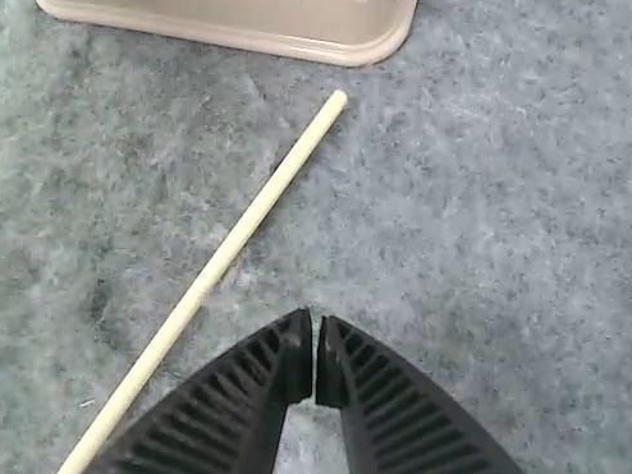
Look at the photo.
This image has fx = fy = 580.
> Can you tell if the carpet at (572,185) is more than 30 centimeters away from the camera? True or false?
false
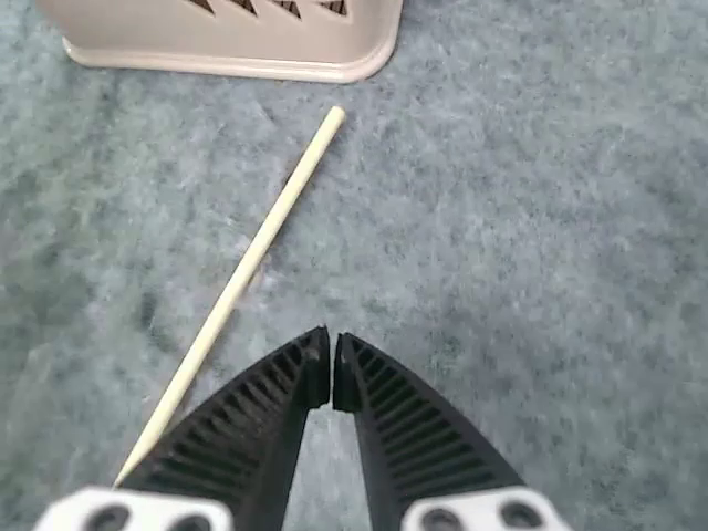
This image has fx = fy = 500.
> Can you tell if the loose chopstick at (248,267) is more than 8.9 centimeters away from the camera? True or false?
true
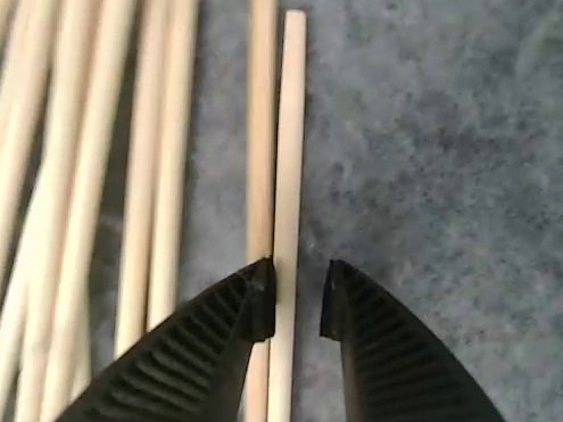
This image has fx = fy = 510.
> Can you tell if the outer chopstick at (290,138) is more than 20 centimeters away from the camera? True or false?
false
